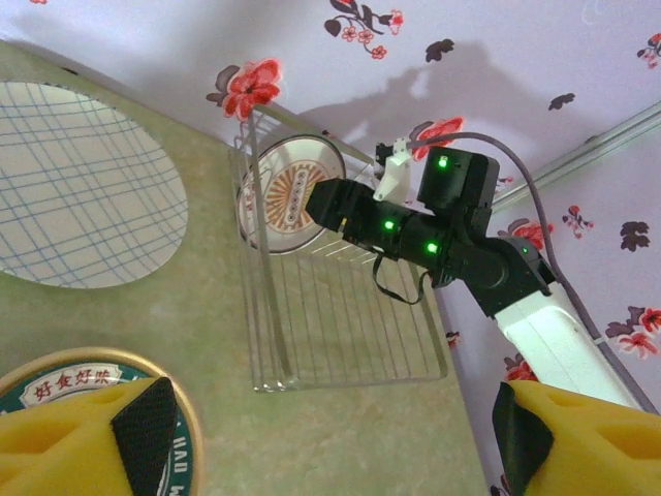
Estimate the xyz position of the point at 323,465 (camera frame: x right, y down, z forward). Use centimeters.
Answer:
(-0.9, 28.0, 52.0)

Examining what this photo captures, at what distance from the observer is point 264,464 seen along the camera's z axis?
18.29 inches

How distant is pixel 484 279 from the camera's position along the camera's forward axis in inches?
14.35

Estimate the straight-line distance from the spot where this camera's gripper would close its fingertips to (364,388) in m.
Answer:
0.574

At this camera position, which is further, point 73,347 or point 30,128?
point 30,128

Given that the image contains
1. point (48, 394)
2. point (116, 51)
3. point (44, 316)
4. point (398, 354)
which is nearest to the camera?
point (48, 394)

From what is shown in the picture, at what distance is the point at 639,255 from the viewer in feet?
2.334

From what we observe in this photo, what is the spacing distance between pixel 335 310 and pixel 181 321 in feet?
0.878

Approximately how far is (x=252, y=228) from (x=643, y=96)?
724 mm

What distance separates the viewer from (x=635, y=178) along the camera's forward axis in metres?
0.744

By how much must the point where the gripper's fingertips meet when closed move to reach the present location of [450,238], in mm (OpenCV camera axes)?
(115, -39, 297)

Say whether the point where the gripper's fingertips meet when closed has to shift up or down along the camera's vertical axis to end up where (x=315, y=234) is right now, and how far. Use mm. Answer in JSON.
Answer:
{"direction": "up", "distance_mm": 47}

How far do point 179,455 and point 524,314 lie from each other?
0.345 metres

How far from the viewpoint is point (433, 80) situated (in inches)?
24.45

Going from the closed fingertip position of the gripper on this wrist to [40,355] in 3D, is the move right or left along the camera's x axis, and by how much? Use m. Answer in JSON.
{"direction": "left", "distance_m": 0.264}

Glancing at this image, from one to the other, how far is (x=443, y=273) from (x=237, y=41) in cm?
39.4

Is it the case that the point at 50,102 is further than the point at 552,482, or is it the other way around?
the point at 50,102

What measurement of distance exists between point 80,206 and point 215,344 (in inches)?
8.49

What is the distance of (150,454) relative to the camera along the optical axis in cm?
8.8

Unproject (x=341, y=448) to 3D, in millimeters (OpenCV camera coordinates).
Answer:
(15, 275, 551)

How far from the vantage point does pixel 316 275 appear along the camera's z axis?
2.220 feet

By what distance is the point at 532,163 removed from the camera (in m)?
0.835

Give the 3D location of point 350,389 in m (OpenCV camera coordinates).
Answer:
(0.030, 0.214, 0.613)

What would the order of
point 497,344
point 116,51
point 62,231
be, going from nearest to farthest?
point 62,231
point 116,51
point 497,344

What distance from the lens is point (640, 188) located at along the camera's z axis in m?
0.734

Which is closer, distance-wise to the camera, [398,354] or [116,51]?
[116,51]

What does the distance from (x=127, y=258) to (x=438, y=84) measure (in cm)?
50.9
